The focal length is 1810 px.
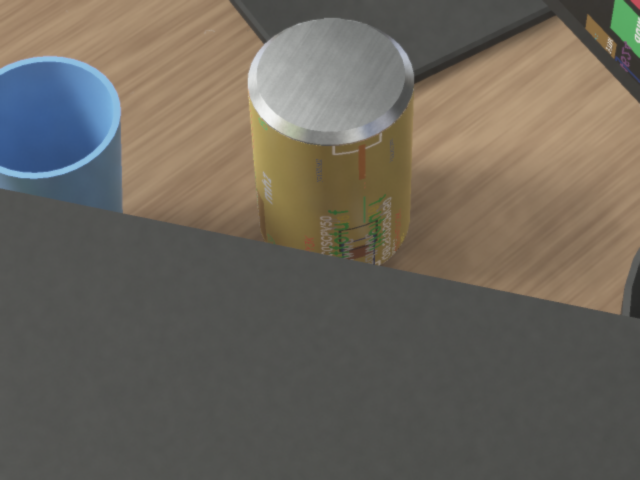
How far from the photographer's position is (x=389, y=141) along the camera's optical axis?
0.795 metres

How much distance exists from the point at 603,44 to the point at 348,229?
0.468 ft

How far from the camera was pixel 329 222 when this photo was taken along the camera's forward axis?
0.827 metres

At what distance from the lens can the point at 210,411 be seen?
0.474 m

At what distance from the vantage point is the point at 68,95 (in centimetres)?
82.4

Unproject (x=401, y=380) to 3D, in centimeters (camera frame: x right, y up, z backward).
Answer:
(2.2, -3.7, -47.8)

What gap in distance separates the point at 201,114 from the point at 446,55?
13.1 cm

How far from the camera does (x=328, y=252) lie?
846mm

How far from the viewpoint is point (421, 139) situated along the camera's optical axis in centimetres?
91.8

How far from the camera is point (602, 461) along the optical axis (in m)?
0.463

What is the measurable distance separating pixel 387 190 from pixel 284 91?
0.228 ft

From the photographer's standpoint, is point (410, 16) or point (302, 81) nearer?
point (302, 81)

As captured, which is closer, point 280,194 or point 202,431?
point 202,431

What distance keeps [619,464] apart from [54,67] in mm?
423

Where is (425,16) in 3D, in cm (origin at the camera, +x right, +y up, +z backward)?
(5.6, 11.8, -95.4)

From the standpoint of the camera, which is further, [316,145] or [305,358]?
[316,145]

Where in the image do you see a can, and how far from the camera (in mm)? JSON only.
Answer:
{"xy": [333, 139], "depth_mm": 781}

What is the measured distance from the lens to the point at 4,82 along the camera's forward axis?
810mm
